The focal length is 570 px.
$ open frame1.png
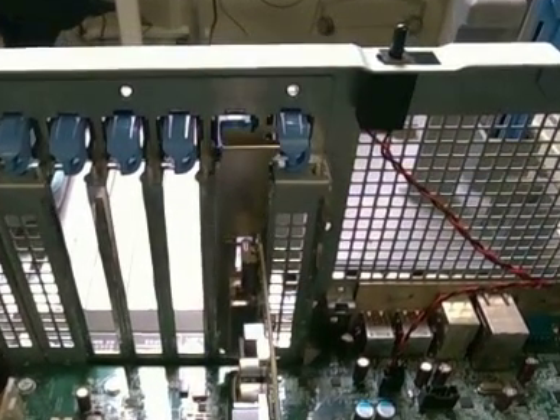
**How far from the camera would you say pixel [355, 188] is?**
approximately 0.24 m

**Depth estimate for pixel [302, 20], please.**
approximately 2.84 m

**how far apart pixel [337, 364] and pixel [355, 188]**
approximately 0.09 m

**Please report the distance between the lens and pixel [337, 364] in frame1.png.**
approximately 0.28 m

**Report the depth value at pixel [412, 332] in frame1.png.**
approximately 0.28 m

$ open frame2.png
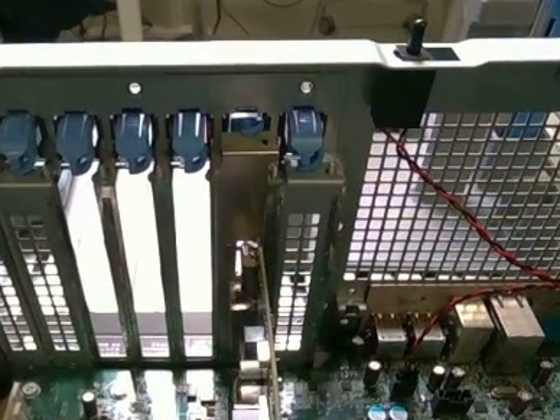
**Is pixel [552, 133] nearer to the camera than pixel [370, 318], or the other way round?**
pixel [552, 133]

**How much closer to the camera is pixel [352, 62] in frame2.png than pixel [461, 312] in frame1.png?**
0.09 m

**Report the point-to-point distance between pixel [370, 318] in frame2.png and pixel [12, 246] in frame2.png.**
approximately 0.17 m

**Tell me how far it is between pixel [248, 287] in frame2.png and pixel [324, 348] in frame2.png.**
approximately 0.08 m

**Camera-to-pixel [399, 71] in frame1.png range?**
approximately 0.19 m

